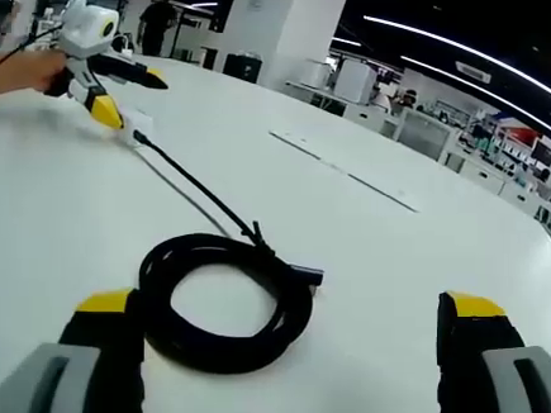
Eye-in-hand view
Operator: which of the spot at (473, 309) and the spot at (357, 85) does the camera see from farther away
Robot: the spot at (357, 85)
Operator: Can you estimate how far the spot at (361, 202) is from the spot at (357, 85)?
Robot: 2282 millimetres
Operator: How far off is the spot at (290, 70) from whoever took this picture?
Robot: 2888 millimetres
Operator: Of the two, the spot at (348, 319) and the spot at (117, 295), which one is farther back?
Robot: the spot at (348, 319)
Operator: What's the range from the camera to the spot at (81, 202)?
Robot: 171 millimetres
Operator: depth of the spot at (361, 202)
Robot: 325 millimetres
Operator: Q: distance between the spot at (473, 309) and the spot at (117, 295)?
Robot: 134 millimetres
